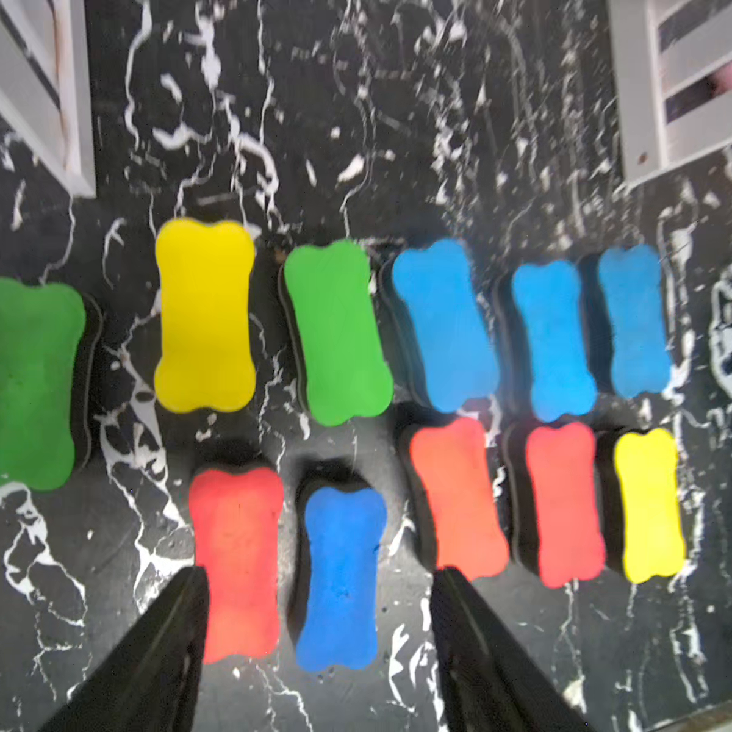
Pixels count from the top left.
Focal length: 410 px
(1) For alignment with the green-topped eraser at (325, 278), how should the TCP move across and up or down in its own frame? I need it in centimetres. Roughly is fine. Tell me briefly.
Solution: Roughly 0 centimeters to the right and 4 centimeters up.
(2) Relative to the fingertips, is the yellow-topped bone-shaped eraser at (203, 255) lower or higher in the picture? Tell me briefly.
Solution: The yellow-topped bone-shaped eraser at (203, 255) is higher in the picture.
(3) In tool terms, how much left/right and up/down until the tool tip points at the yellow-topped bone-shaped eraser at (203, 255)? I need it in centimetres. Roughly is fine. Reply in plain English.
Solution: 5 centimeters to the left and 5 centimeters up, then it's aligned.
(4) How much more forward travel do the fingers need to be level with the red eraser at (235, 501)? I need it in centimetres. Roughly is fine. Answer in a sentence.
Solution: The red eraser at (235, 501) is 6 centimeters ahead.
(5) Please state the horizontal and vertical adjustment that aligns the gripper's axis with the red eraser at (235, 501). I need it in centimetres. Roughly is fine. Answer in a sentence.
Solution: Aligning the claw with the red eraser at (235, 501) in the gripper frame takes 4 centimeters to the left and 3 centimeters down.
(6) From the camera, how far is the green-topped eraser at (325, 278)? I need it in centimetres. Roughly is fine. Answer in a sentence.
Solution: The camera is 17 centimeters from the green-topped eraser at (325, 278).
